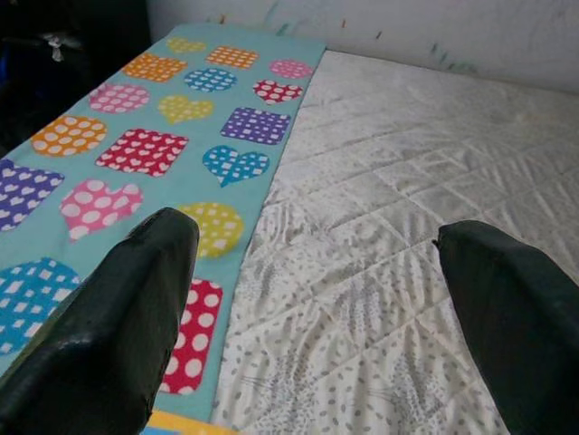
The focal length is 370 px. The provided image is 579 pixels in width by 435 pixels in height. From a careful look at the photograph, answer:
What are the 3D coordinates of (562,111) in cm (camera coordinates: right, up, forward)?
(78.2, 30.8, 108.2)

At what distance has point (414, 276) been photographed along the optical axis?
55.3 cm

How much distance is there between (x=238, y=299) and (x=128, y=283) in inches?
17.50

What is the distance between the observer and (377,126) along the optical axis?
0.884 meters

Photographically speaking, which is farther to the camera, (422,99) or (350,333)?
(422,99)

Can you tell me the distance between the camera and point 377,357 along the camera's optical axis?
0.454 metres

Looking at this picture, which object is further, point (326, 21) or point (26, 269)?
point (326, 21)

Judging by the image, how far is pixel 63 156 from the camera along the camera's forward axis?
67.1cm

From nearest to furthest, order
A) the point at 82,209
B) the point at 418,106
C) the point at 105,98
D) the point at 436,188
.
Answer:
the point at 82,209
the point at 436,188
the point at 105,98
the point at 418,106

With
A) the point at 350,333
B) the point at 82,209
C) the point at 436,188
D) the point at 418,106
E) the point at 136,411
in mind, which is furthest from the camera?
the point at 418,106

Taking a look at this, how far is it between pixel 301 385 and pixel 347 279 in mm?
168

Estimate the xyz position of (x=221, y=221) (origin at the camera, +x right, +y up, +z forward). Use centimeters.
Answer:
(-11.3, -0.8, 59.3)

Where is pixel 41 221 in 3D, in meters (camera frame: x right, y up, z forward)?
(-0.376, -0.006, 0.554)

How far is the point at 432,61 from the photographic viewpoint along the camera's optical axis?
1.223 m

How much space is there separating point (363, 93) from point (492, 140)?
0.345 metres

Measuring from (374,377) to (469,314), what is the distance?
390 millimetres

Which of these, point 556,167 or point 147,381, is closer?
point 147,381

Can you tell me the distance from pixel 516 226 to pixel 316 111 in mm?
497

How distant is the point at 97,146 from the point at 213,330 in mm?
459

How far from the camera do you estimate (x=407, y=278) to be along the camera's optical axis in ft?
1.802

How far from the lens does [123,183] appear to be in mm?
633

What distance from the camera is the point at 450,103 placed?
1027 mm

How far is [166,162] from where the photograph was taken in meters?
0.688
